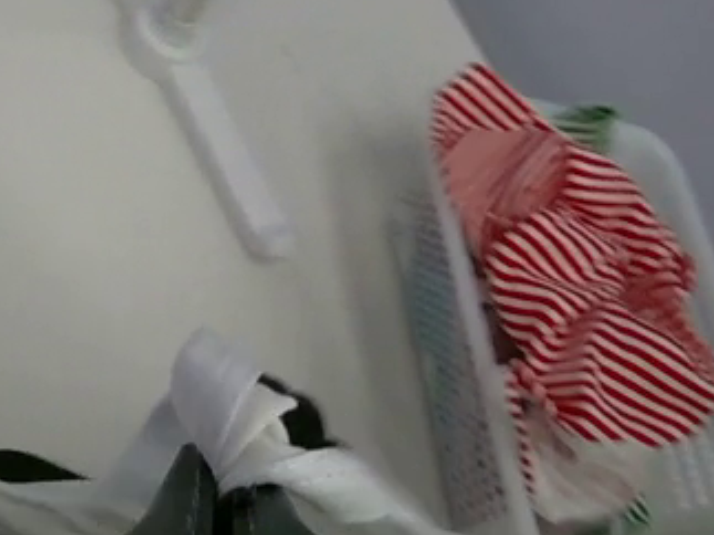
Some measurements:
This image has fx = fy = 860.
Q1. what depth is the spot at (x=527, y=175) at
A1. Around 59.2 cm.

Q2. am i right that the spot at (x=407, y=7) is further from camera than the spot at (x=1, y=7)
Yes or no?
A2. Yes.

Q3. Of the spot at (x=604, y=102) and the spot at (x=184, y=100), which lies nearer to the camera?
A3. The spot at (x=184, y=100).

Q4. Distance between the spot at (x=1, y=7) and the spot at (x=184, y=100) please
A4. Around 14.2 cm.

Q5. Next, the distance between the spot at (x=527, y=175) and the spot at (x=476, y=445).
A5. Around 18.0 cm.

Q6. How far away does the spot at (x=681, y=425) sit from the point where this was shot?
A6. Around 56.4 cm.

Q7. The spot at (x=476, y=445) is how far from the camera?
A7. Around 55.5 cm.

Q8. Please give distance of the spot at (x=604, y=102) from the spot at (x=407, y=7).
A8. Around 21.2 cm.

